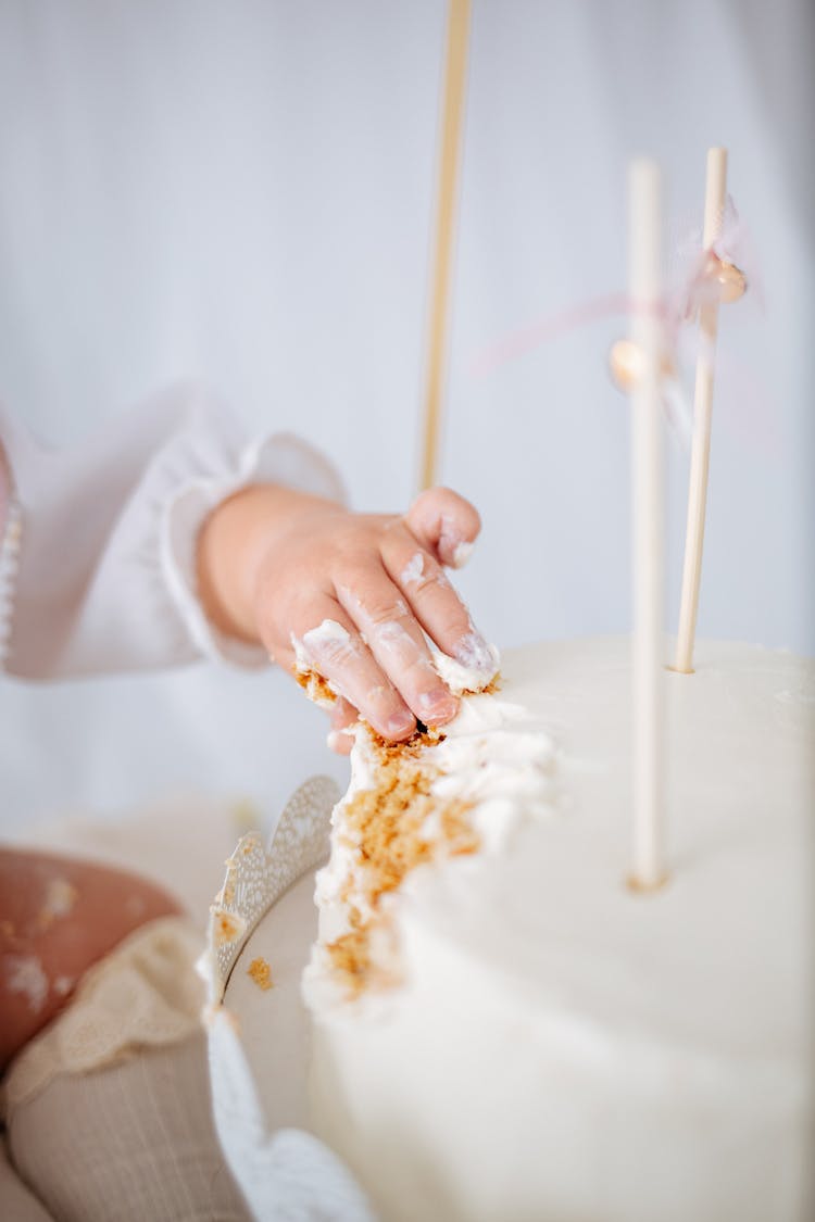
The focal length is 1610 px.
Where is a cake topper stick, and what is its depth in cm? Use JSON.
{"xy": [647, 525], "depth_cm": 31.1}
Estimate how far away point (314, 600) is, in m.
0.465
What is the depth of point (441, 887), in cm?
34.7
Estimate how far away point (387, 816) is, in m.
0.387
